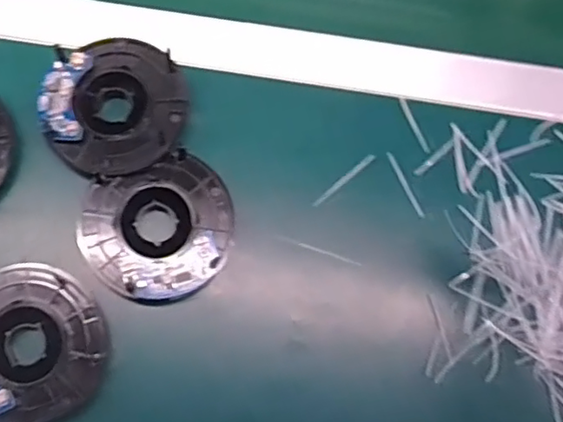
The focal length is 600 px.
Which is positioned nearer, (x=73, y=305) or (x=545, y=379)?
(x=73, y=305)

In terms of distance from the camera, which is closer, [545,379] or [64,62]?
[64,62]

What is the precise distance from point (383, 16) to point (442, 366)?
94.5cm

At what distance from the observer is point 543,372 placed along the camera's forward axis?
1.436ft

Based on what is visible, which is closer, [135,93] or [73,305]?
[73,305]

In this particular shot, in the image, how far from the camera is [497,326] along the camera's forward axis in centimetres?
43.9

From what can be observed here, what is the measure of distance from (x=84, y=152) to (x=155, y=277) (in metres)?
0.10

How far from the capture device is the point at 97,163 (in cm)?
38.8

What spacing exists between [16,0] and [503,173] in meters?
0.38

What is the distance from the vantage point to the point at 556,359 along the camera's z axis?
1.446ft

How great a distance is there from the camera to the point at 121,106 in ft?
1.38

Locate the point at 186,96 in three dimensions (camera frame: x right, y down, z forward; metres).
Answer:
(-0.066, -0.078, 0.403)

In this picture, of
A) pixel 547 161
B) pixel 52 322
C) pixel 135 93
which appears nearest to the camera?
pixel 52 322

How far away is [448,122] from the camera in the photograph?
464 mm

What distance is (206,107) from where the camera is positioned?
1.422ft

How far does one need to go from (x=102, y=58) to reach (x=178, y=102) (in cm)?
6.5

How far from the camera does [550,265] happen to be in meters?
0.46

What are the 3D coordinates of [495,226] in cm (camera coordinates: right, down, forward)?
(14.2, 1.1, 45.4)

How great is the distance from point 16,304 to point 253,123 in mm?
210

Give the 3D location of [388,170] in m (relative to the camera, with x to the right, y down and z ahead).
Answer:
(0.071, -0.029, 0.450)

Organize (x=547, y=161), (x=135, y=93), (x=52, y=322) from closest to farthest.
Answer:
(x=52, y=322), (x=135, y=93), (x=547, y=161)

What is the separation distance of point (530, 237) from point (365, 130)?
13.4cm

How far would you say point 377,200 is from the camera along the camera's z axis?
1.467 ft
